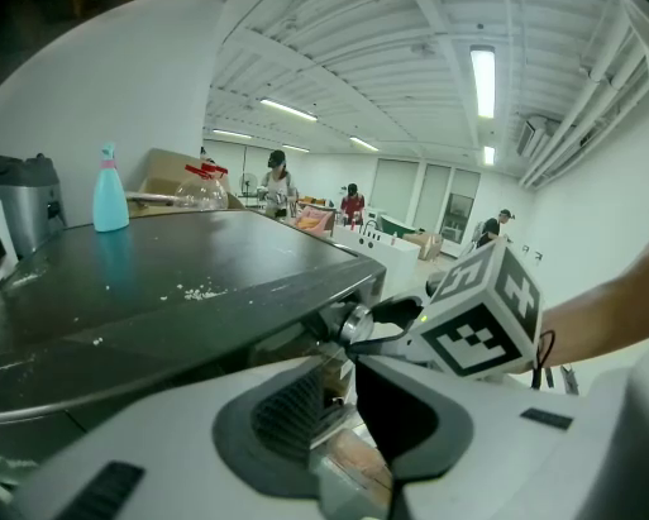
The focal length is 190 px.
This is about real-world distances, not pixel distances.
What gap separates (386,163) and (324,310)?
6.142 m

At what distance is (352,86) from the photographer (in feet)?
7.620

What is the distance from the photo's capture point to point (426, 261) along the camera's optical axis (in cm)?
437.5

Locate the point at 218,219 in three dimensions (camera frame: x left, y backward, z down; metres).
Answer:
(0.273, -0.456, -0.104)

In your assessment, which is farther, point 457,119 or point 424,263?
point 424,263

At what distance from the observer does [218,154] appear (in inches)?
205.56

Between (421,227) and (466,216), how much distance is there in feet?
4.344

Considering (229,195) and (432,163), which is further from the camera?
(432,163)

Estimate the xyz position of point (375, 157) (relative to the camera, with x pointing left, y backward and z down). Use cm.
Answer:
(-146.5, -514.8, -305.8)

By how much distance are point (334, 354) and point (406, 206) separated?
585.3 centimetres

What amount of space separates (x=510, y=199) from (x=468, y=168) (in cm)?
142.1

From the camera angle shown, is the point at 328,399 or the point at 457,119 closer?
the point at 328,399

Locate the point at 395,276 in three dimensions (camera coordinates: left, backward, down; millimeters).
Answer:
(-1082, -2787, 251)

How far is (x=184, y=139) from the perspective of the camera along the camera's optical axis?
111.8 cm

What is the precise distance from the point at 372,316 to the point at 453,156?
18.552 feet

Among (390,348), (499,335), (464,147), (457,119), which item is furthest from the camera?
(464,147)

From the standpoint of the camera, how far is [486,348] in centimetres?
8.8

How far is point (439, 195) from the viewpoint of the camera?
15.958 ft

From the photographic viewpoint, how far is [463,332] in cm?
9.6

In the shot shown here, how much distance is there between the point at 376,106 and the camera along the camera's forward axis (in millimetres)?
2798

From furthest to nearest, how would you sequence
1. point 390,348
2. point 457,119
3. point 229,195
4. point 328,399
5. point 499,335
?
point 457,119, point 229,195, point 328,399, point 390,348, point 499,335

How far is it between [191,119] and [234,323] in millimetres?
1778

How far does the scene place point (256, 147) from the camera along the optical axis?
5703mm
